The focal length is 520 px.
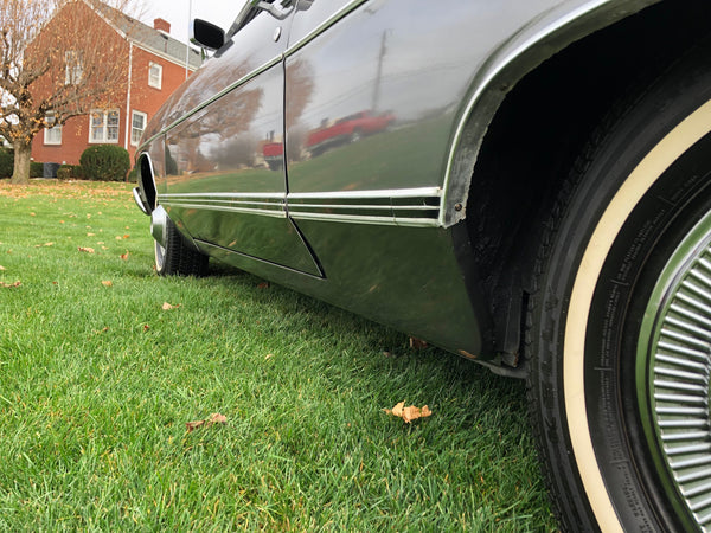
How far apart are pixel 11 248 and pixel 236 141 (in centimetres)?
352

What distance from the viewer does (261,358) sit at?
1971 millimetres

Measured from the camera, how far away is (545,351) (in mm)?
940

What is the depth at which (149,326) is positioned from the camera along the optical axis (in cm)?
229

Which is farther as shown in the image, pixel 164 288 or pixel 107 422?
pixel 164 288

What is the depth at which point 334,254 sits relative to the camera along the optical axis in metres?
1.48

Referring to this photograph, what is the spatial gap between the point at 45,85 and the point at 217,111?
18.1m

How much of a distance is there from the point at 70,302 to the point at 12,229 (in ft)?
14.2

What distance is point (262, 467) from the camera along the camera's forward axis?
124cm

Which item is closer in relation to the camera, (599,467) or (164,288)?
(599,467)

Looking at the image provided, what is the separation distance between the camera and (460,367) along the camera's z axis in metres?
1.95

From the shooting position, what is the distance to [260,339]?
7.22 ft

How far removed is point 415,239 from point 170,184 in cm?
222

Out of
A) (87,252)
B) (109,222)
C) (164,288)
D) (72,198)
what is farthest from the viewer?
(72,198)

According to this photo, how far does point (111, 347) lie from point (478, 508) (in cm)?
149

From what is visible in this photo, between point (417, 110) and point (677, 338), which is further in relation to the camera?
point (417, 110)

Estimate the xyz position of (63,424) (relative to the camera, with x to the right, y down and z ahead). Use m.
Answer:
(-0.78, 0.42, 1.37)

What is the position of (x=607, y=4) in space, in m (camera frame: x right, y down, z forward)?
(0.34, -0.35, 0.70)

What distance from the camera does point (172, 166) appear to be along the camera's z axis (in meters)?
2.84

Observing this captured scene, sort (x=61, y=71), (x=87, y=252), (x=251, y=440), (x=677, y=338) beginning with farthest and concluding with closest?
(x=61, y=71) → (x=87, y=252) → (x=251, y=440) → (x=677, y=338)

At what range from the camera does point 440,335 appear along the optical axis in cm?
120

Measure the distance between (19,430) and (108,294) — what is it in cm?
161

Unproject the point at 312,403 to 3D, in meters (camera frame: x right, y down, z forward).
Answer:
(-0.13, 0.42, 1.58)
